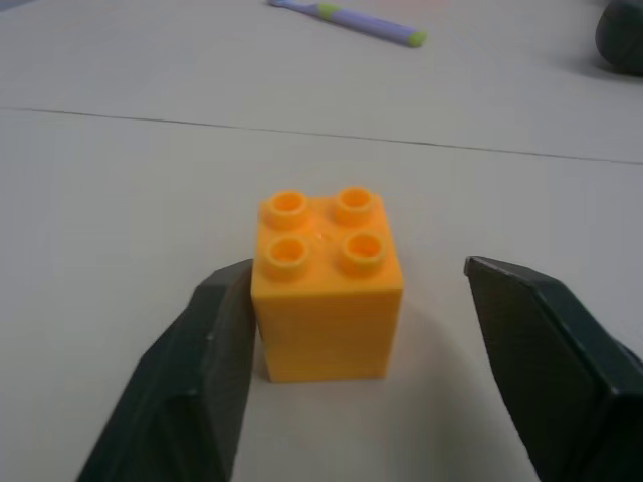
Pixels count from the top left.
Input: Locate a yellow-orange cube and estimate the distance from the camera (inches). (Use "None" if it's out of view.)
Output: (326, 285), 3.2 inches
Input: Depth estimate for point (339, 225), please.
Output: about 3.8 inches
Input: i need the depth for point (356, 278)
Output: about 3.3 inches
